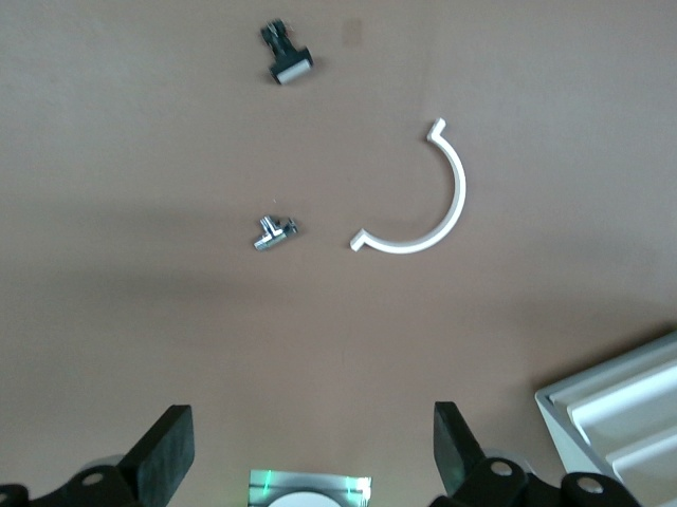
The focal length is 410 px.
Point (450, 32) has a depth from the camera of forty-eight centimetres.
Looking at point (245, 63) and point (144, 321), what sits nearer the lens is point (245, 63).
The nearer to the camera, of point (254, 349) and point (447, 99), is point (447, 99).
The nearer to the camera, of point (213, 415) and point (28, 101), is point (28, 101).
As the crow flies, point (144, 321) to point (28, 101) is thirty-one centimetres.
The actual distance between point (254, 349) and point (245, 63) is close to thirty-eight centimetres.
